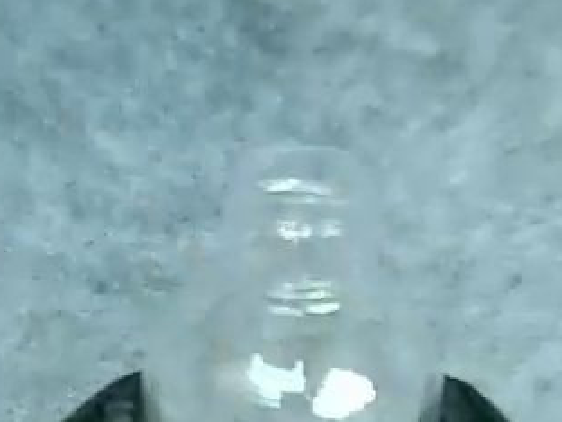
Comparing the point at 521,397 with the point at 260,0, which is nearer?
the point at 260,0

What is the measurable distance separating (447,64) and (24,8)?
72 millimetres

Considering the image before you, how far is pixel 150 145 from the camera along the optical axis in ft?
0.484

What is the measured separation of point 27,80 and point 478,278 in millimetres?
89

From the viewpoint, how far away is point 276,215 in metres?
0.144

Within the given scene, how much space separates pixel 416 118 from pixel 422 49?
0.47 inches

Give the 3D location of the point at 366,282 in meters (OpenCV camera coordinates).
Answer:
(0.015, 0.013, 0.145)

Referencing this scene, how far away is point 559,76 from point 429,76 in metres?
0.022

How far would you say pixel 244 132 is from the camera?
0.146m

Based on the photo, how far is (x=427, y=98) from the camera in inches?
5.57

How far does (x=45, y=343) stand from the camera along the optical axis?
0.541ft

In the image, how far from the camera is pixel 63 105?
146mm

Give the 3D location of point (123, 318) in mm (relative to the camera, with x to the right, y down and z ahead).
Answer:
(-31, 21, 162)

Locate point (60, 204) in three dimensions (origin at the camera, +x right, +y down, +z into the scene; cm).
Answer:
(-4.1, -0.1, 15.3)

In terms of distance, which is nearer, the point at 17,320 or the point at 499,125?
the point at 499,125

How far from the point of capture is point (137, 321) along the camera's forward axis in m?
0.162

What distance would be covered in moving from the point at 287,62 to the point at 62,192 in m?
0.048

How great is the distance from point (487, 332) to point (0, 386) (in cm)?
10.0

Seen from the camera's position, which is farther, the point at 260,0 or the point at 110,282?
the point at 110,282

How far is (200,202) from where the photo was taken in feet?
0.496

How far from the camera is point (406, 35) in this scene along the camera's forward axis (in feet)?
0.451
